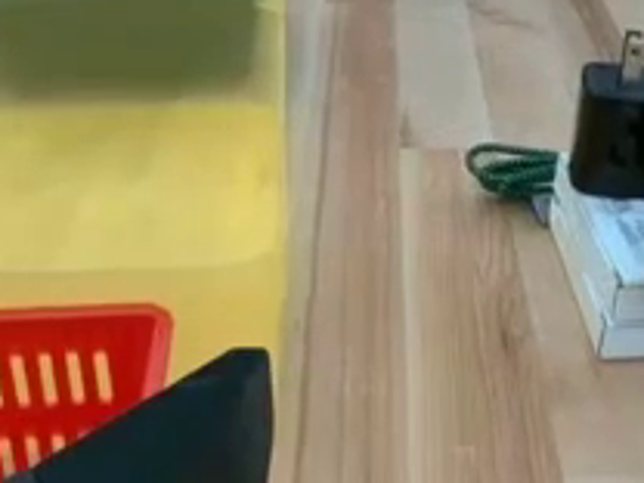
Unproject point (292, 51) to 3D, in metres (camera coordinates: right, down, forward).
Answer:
(-0.015, -0.107, 0.565)

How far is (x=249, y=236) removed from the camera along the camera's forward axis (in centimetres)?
40.5

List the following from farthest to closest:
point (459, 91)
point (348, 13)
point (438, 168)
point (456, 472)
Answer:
point (348, 13) → point (459, 91) → point (438, 168) → point (456, 472)

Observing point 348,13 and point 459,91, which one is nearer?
point 459,91

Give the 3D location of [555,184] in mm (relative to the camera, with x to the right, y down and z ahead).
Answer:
(92, -22, 386)

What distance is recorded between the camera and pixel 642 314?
31.9 cm

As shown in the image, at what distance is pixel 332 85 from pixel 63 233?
177 millimetres

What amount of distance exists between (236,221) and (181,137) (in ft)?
0.266

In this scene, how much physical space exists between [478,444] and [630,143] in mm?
117

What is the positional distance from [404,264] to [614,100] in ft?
0.335

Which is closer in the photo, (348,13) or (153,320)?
(153,320)

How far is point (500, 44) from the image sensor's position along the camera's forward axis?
56.9 centimetres

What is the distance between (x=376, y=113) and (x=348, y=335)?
178 millimetres

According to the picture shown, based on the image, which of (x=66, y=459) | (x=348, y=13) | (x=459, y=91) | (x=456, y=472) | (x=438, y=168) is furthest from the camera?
(x=348, y=13)

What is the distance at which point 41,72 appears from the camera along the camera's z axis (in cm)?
50.8

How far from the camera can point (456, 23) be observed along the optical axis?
1.966 feet

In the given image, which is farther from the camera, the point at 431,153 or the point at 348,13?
the point at 348,13

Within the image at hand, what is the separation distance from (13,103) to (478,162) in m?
0.233

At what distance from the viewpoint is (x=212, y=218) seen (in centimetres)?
41.7

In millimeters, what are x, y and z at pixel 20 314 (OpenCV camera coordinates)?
(-75, 18, 261)

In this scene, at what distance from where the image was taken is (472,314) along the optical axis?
355 mm

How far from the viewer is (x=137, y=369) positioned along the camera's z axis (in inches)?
10.51

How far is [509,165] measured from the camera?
1.347 ft
